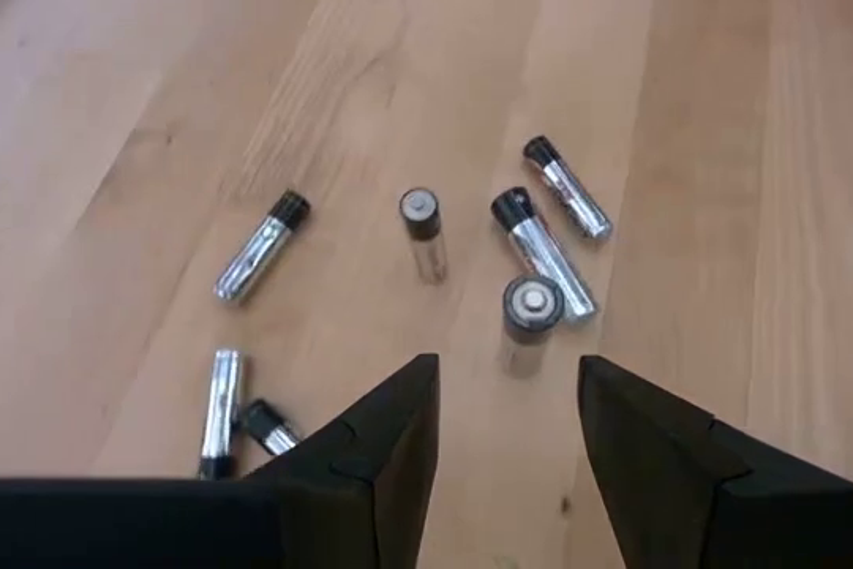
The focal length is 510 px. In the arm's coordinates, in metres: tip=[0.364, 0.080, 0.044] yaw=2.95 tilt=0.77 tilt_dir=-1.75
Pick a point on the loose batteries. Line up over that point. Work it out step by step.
Loose batteries: at (533, 301)
Where the gripper would land: (505, 420)
Error right in the image ≈ 0.005 m
Error up in the image ≈ 0.018 m
Image right, in the arm's axes = (cos(yaw), sin(yaw)) = (cos(2.95), sin(2.95)) = (-0.982, 0.190)
Image up, in the arm's axes = (-sin(yaw), cos(yaw)) = (-0.190, -0.982)
Move = error right × image right + error up × image up = 0.005 × (-0.982, 0.190) + 0.018 × (-0.190, -0.982) = (-0.008, -0.017) m
Target = tip + move = (0.364, 0.080) + (-0.008, -0.017) = (0.356, 0.063) m
Length of the move = √((-0.008)² + (-0.017)²) = 0.019 m
Lined up to begin with (within 0.02 m)? 0.019 < 0.02, so yes
